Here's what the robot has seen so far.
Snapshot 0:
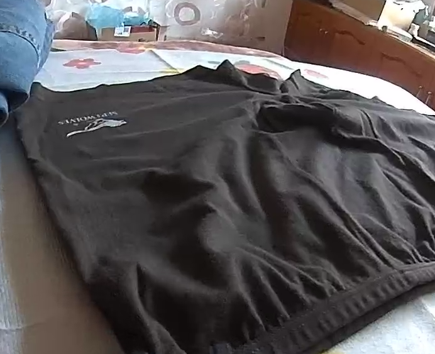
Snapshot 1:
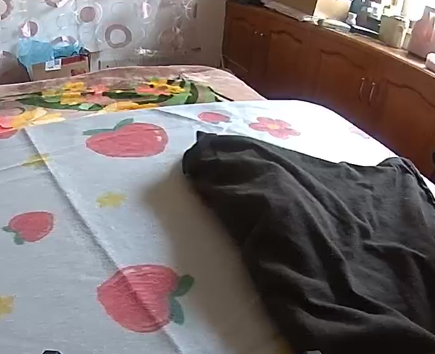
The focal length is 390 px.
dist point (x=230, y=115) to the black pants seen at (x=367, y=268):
26 centimeters.
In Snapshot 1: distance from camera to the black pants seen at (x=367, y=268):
23 centimeters.
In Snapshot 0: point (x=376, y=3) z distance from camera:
169 centimeters.
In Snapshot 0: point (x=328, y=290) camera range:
15 centimeters.
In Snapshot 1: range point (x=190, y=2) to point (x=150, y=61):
42 centimeters.
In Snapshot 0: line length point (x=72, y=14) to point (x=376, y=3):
152 centimeters.
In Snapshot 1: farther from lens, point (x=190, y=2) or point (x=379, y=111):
Point (x=190, y=2).
